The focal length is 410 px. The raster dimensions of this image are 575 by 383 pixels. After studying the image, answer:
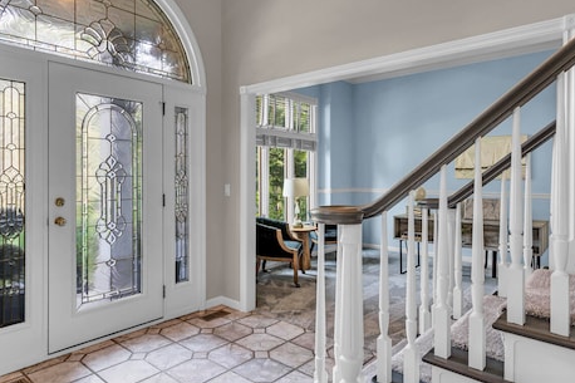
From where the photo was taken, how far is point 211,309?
12.9 ft

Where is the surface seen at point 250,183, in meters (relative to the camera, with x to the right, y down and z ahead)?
(-0.36, -0.08, 3.91)

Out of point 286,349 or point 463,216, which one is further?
point 463,216

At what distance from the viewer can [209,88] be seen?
12.7ft

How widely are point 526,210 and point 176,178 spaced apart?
289cm

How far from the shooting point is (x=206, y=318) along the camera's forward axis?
370 cm

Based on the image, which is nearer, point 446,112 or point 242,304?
point 242,304

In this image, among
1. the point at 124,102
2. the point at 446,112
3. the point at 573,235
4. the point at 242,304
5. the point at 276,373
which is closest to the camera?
the point at 573,235

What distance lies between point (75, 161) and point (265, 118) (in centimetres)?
344

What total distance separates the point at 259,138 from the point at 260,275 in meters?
1.99

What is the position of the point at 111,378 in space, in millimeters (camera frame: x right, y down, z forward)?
(-1132, 1196, 2591)

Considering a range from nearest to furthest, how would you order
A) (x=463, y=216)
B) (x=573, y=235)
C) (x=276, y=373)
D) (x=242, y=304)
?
(x=573, y=235)
(x=276, y=373)
(x=242, y=304)
(x=463, y=216)

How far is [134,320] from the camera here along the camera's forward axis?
3365 mm

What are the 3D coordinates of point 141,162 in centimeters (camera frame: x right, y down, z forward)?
(-122, -24, 333)

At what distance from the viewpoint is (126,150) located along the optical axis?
10.6 ft

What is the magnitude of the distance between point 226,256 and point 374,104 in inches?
169

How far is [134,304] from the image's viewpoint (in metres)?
3.36

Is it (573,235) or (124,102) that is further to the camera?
(124,102)

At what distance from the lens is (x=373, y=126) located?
714 cm

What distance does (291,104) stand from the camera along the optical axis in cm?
650

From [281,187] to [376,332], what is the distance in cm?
340

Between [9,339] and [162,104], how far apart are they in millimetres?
2066

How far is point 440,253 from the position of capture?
69.6 inches
